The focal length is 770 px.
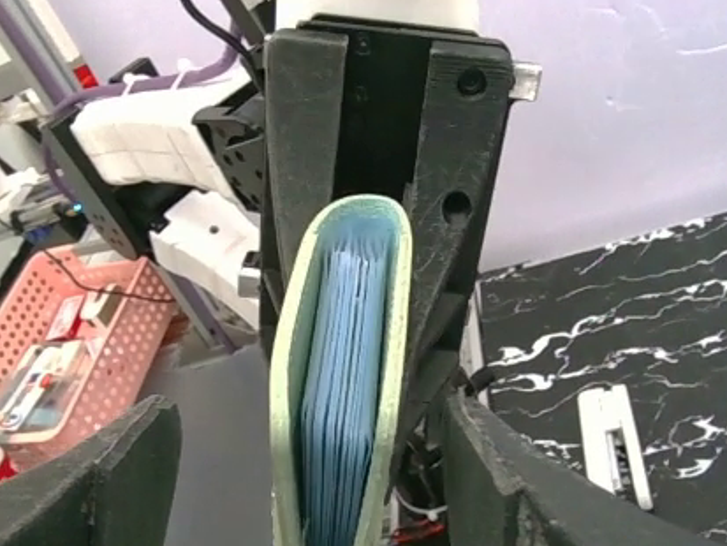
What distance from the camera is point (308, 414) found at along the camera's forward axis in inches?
5.29

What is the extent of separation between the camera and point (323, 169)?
20.9cm

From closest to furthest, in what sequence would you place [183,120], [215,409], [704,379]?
1. [183,120]
2. [704,379]
3. [215,409]

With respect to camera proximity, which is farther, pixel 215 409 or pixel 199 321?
pixel 199 321

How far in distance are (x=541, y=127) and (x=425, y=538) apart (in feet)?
1.32

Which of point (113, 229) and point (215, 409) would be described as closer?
point (113, 229)

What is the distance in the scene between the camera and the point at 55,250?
972mm

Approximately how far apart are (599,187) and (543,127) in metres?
0.09

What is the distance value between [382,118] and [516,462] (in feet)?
0.45

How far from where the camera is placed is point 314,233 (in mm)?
163

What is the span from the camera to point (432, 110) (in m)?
0.21

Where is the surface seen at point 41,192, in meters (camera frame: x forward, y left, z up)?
(1.268, 0.538, 0.132)

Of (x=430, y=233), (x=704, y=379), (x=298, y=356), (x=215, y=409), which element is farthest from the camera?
(x=215, y=409)

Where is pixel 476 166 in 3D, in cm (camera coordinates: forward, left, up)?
(20.8, -3.0, 2.8)

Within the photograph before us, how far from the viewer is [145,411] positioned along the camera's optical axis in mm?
128

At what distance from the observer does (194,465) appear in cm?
73.4

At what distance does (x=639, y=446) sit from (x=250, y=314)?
1.002 ft

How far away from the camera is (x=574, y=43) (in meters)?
0.69

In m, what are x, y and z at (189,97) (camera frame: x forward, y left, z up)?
(0.432, 0.098, 0.098)

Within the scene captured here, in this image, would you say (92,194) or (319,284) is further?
(92,194)

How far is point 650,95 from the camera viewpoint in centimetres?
72.1

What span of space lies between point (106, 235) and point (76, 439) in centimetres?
28.1

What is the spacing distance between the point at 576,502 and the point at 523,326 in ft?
2.10
